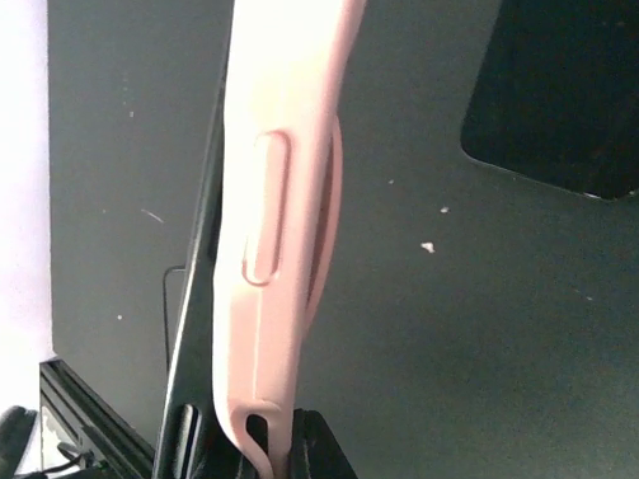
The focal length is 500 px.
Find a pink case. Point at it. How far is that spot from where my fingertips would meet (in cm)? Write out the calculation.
Where the fingertips would meet: at (272, 438), depth ≈ 9.6 cm
Pink case: at (297, 6), depth ≈ 5.7 cm
Ahead = object depth - fingertip depth = 5.7 - 9.6 = -3.9 cm
Right of the fingertips ≈ 0.2 cm
Down from the fingertips ≈ -6.3 cm
Straight-line distance = √(ahead² + right² + down²) = √((-3.9)² + 0.2² + (-6.3)²) = 7.4 cm
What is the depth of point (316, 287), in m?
0.071
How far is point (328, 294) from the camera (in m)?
0.274
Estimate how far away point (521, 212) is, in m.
0.190
